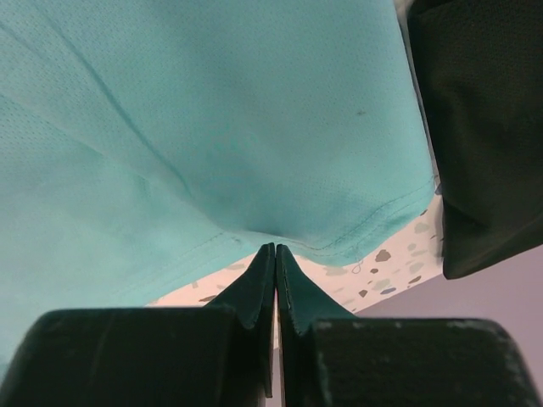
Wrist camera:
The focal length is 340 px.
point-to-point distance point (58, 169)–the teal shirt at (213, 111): 5.9 cm
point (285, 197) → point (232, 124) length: 4.3 cm
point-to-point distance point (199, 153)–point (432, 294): 31.2 cm
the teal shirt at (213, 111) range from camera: 11.1 cm
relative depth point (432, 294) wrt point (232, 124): 22.9 cm
